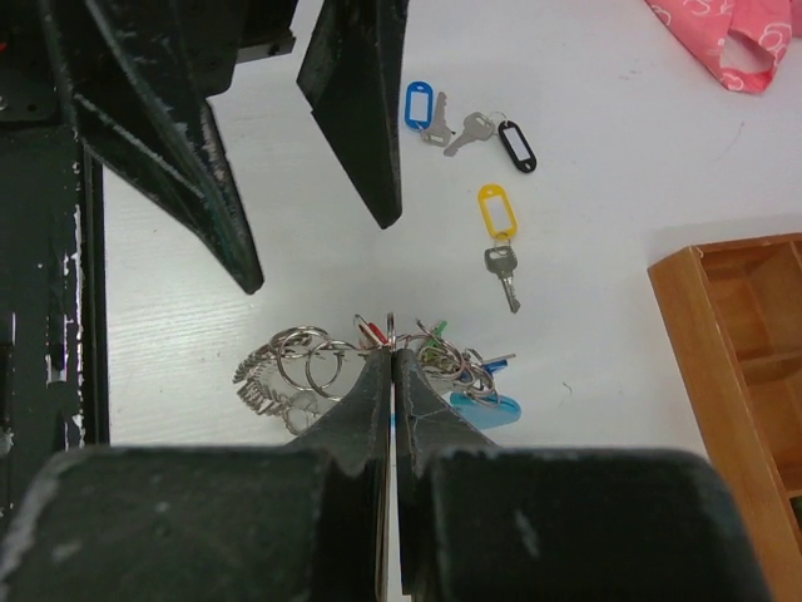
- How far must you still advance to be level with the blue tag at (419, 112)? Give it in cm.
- 29.0 cm
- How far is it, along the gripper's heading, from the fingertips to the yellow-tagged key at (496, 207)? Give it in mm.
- 218 mm
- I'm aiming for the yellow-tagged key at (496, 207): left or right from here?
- right
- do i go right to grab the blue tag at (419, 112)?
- yes
